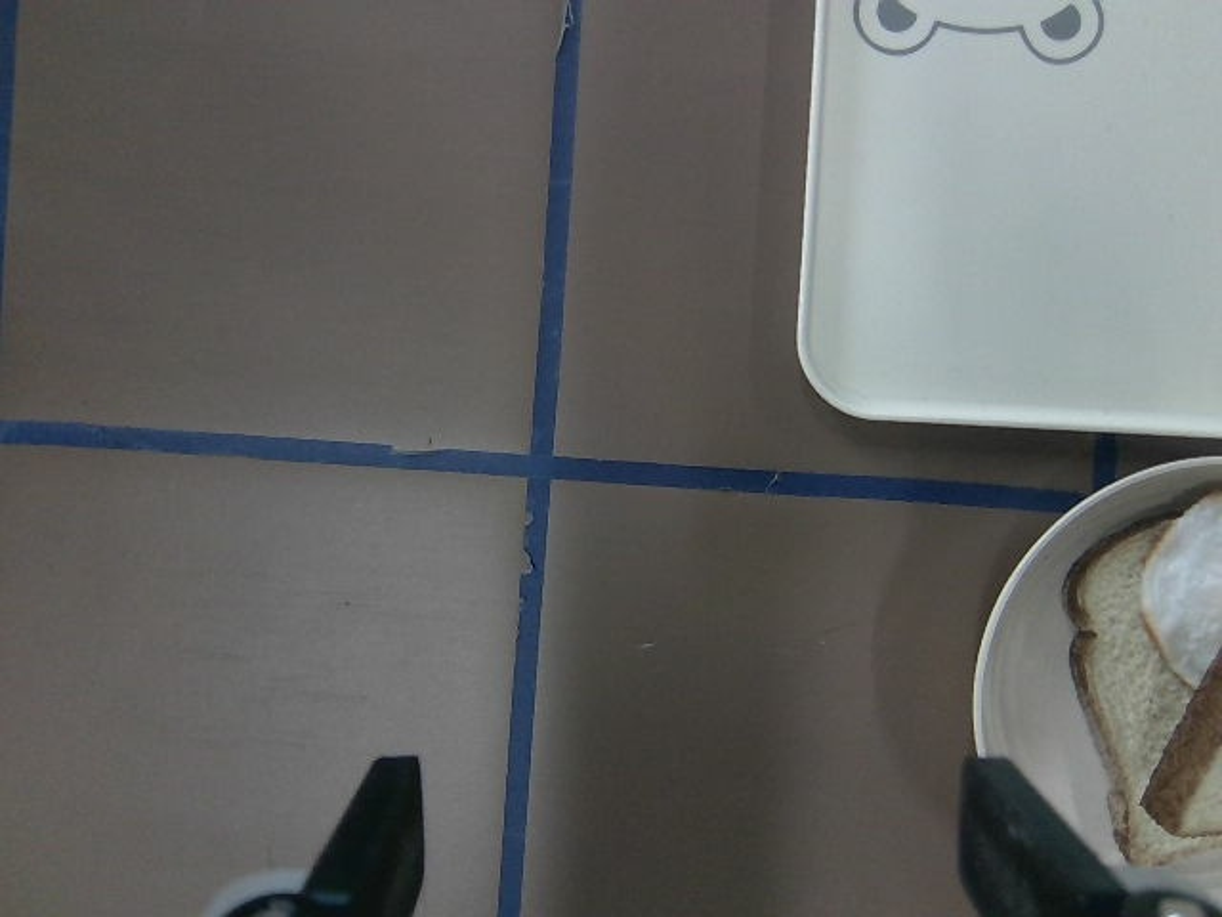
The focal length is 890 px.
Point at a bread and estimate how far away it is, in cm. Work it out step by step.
Position in the image: (1135, 702)
Edge pixels: (1110, 537), (1165, 862)
Apparent size = √((1165 − 1110)² + (862 − 537)²) = 330 px
Physical size ≈ 13.5 cm
Distance from the camera = focal length × physical size / apparent size = 890 × 13.5 / 330 = 36.4 cm
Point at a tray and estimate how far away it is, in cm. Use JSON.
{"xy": [1012, 239], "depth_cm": 37.3}
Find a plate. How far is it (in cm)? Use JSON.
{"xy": [1028, 717], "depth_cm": 37.4}
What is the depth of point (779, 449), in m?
0.378
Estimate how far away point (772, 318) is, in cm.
37.6
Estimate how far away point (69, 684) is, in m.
0.383
